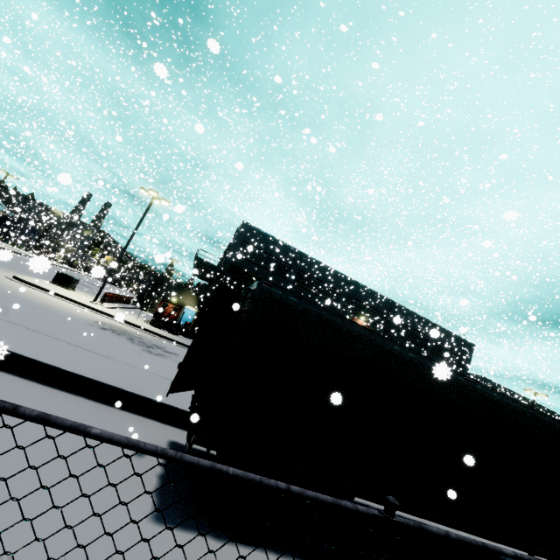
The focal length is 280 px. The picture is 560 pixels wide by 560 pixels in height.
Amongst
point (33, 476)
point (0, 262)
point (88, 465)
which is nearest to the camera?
point (33, 476)

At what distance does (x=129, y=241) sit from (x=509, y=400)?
81.1 feet

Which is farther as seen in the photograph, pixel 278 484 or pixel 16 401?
pixel 16 401

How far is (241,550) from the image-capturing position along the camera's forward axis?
4.27 meters

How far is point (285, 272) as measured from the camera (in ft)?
119

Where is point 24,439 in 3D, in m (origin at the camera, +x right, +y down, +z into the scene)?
(-4.23, 2.64, 4.62)

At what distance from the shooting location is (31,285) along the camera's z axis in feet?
60.5

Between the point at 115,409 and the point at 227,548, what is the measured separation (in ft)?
14.6

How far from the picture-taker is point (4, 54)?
6180 mm

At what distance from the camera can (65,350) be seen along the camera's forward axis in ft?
27.2

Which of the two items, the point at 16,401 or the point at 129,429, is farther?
the point at 16,401

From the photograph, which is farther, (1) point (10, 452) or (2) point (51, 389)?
(2) point (51, 389)

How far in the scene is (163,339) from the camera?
20.2m

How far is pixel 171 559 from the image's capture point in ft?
11.9

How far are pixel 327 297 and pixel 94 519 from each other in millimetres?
35201

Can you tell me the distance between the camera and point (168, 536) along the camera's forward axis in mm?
3947

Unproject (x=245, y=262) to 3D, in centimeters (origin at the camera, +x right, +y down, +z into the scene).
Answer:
(-428, -211, 3466)

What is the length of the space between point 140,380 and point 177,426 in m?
1.94

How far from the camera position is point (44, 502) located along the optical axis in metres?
3.65

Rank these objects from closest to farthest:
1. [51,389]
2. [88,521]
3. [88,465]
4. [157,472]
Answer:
1. [88,521]
2. [88,465]
3. [157,472]
4. [51,389]

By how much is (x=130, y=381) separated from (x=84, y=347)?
2521 mm

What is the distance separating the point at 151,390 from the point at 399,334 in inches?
1537

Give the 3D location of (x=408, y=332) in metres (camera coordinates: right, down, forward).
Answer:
(18.88, 7.80, 41.25)
